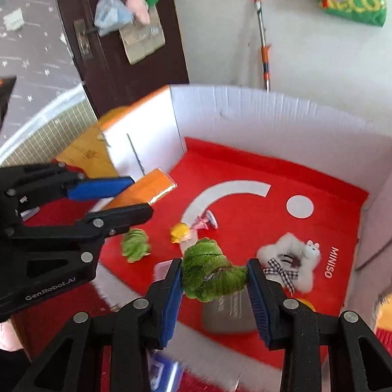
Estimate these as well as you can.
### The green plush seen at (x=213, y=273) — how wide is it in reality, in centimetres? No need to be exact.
3cm.

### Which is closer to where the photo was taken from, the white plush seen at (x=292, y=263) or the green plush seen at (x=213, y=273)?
The green plush.

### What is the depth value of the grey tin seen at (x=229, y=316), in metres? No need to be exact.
0.14m.

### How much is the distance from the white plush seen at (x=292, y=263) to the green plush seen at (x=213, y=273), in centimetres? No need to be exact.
10cm.

